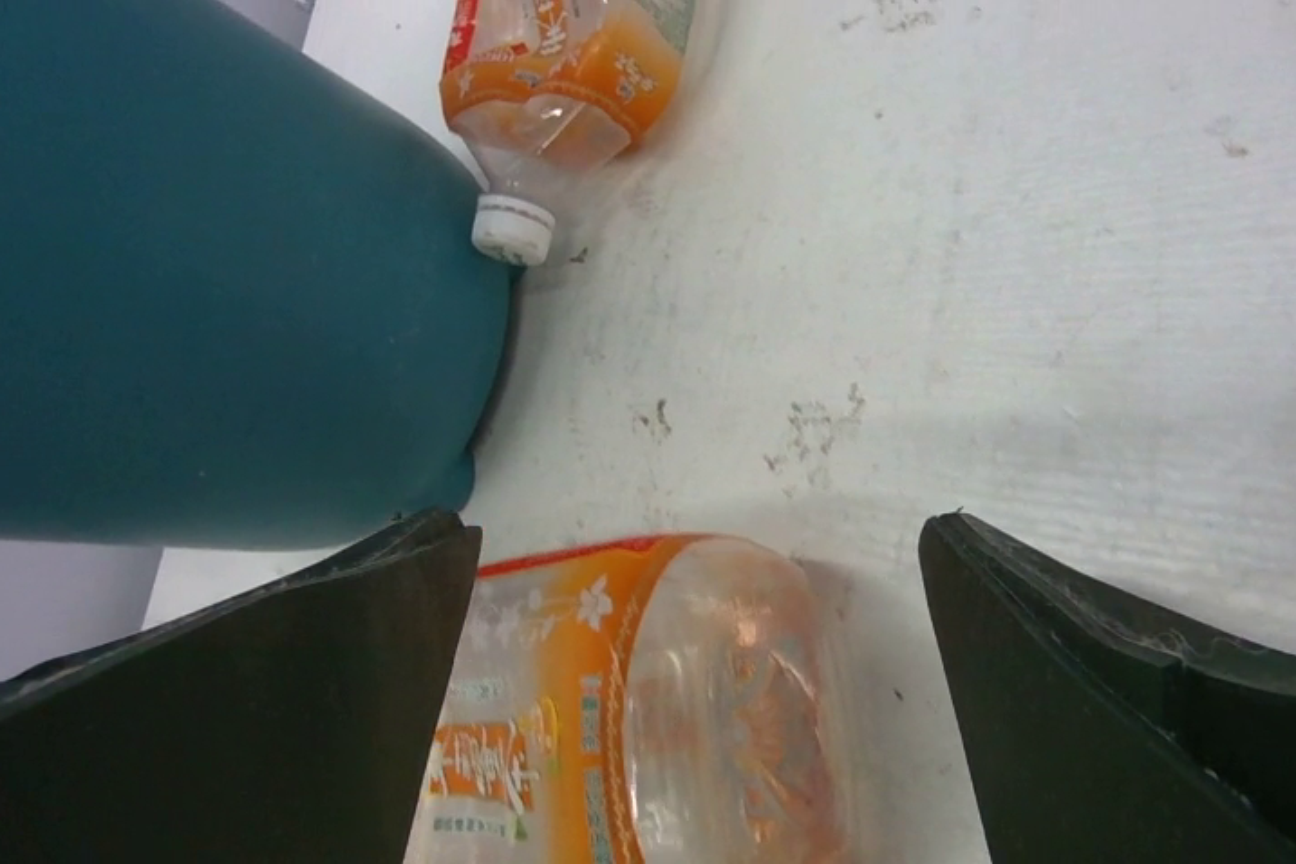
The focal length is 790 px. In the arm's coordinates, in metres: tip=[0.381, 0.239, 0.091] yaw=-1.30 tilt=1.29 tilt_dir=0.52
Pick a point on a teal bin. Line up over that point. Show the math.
Teal bin: at (230, 302)
Going straight down, the gripper lands at: (899, 572)
Error right in the image ≈ -0.159 m
Error up in the image ≈ 0.085 m
Image right, in the arm's axes = (cos(yaw), sin(yaw)) = (cos(-1.30), sin(-1.30)) = (0.267, -0.964)
Image up, in the arm's axes = (-sin(yaw), cos(yaw)) = (0.964, 0.267)
Move = error right × image right + error up × image up = -0.159 × (0.267, -0.964) + 0.085 × (0.964, 0.267) = (0.039, 0.176) m
Target = tip + move = (0.381, 0.239) + (0.039, 0.176) = (0.420, 0.415) m
Distance to move = √(0.039² + 0.176²) = 0.180 m
Already lined up (within 0.02 m)? 0.180 ≥ 0.02, so no
